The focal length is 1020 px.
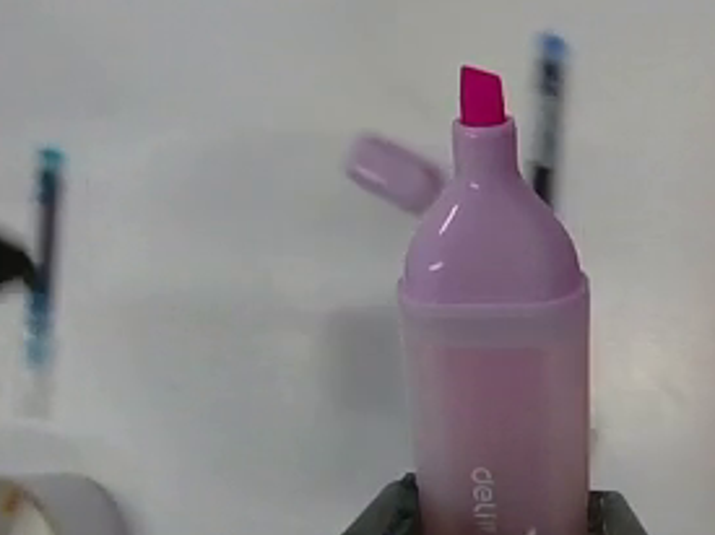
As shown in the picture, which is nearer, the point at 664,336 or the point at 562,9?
the point at 664,336

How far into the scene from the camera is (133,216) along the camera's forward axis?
55.1 cm

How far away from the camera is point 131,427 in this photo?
534mm

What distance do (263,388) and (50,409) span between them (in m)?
0.127

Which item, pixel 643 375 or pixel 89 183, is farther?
pixel 89 183

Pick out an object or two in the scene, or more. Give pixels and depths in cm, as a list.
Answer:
- purple marker (503, 414): 13.1 cm

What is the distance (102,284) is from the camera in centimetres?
55.5

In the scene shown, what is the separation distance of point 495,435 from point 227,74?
0.430 metres

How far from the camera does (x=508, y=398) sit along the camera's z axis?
0.425ft

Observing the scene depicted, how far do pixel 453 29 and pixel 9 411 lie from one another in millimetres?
305

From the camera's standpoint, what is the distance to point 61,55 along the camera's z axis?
0.589 meters

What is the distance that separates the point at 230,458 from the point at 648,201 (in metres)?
0.234

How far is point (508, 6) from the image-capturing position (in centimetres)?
47.3

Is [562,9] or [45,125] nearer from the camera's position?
[562,9]

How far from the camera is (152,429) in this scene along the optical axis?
1.733 feet

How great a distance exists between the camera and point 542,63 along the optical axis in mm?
461

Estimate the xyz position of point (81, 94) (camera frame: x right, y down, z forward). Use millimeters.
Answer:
(-140, -88, 578)

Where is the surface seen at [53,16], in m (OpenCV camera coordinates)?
(-0.157, -0.131, 0.595)
